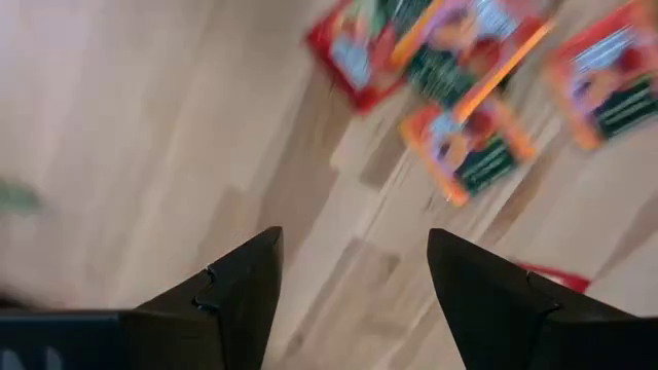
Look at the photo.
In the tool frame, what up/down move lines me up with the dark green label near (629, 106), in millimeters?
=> up 31 mm
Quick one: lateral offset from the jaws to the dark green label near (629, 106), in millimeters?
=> right 195 mm
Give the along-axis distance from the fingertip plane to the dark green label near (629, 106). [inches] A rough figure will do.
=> 5 in
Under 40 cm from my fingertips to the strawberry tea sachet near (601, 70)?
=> yes
